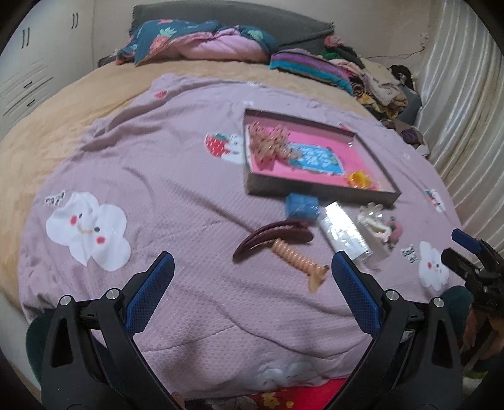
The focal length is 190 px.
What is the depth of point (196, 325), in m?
0.153
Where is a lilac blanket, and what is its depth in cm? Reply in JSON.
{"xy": [163, 176], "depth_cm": 26.0}
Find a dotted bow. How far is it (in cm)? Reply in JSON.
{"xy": [269, 141], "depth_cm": 32.1}
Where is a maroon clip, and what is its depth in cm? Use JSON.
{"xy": [274, 235], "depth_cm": 21.7}
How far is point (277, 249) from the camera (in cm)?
21.8
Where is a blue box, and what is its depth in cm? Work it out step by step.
Position in the image: (301, 207)
Edges: (284, 204), (319, 211)
Size in the image = sqrt((319 - 284)**2 + (211 - 204)**2) = 36 px
Actual size ~ 4.8 cm
Depth = focal length * actual size / size in the image = 190 * 4.8 / 36 = 25.3 cm
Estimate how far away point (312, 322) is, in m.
0.171
